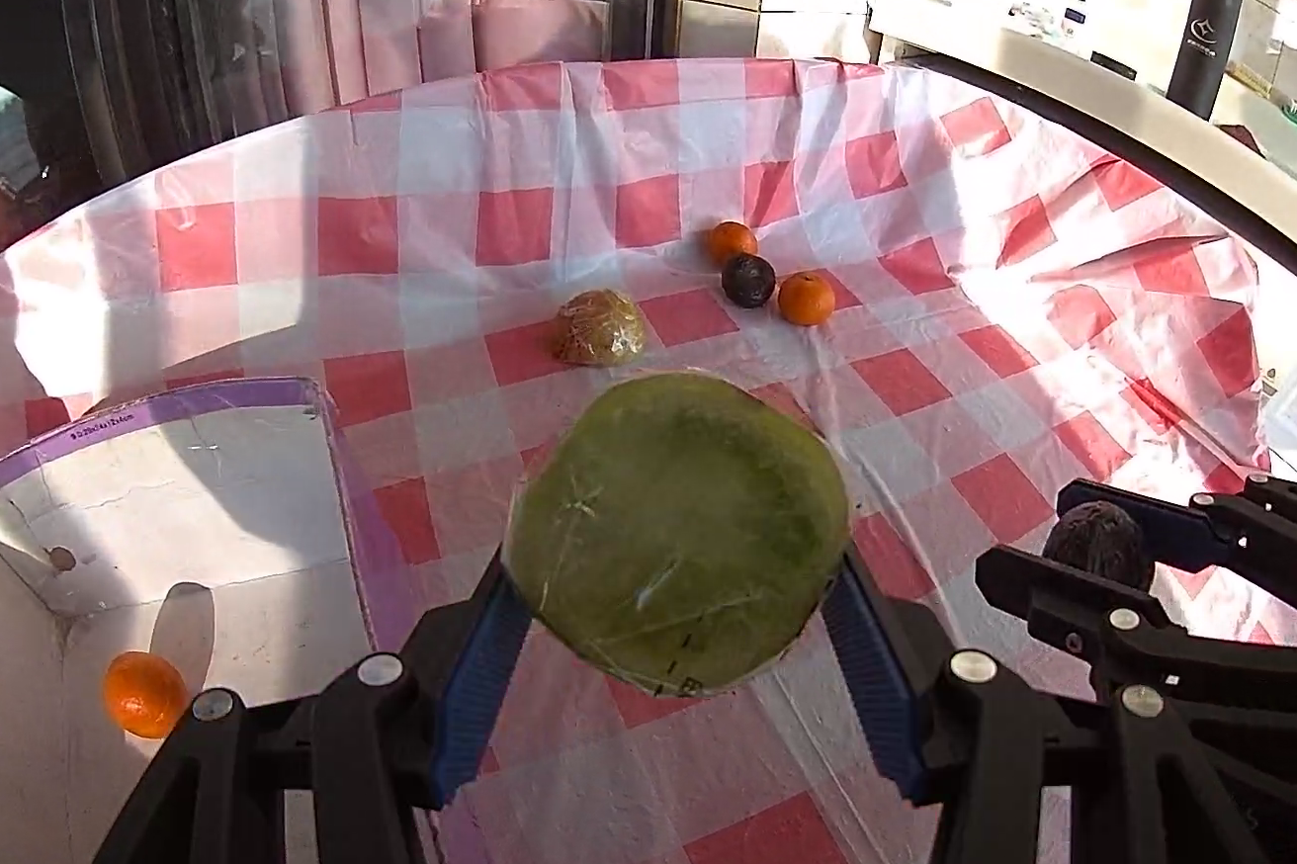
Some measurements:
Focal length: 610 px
For the large green plastic-wrapped fruit seen at [676, 530], is its width over 10 cm?
a) Yes b) No
b
Which has more distance from the camera: the purple-edged cardboard box seen at [187, 541] or the large green plastic-wrapped fruit seen at [676, 530]?
a) the large green plastic-wrapped fruit b) the purple-edged cardboard box
b
